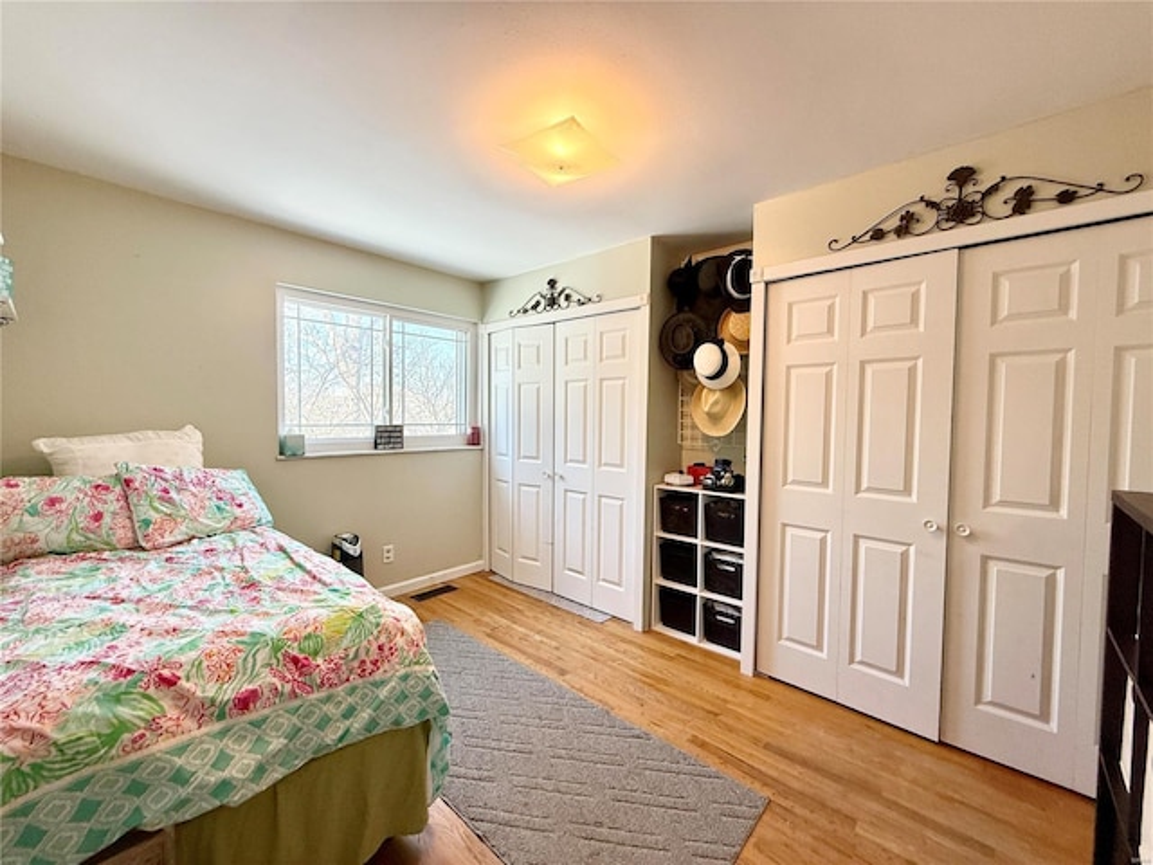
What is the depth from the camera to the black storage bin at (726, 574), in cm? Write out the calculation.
Edges: (724, 550), (724, 595)
True size across the line of sight ≈ 25.0 cm
Apparent size = 595 − 550 = 45 px
Focal length ≈ 480 px
Depth = focal length × true size / apparent size = 480 × 25.0 / 45 = 266.7 cm
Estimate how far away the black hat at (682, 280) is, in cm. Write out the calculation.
Edges: (686, 259), (684, 309)
True size across the line of sight ≈ 30.5 cm
Apparent size = √((686 − 684)² + (309 − 259)²) = 50 px
Depth = focal length × true size / apparent size = 480 × 30.5 / 50 = 292.8 cm
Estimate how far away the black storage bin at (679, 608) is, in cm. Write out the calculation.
Edges: (659, 586), (695, 635)
True size across the line of sight ≈ 36.4 cm
Apparent size = √((695 − 659)² + (635 − 586)²) = 61 px
Depth = focal length × true size / apparent size = 480 × 36.4 / 61 = 286.4 cm
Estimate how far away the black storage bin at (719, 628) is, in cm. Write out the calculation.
Edges: (721, 602), (721, 647)
True size across the line of sight ≈ 25.2 cm
Apparent size = 647 − 602 = 45 px
Depth = focal length × true size / apparent size = 480 × 25.2 / 45 = 268.8 cm
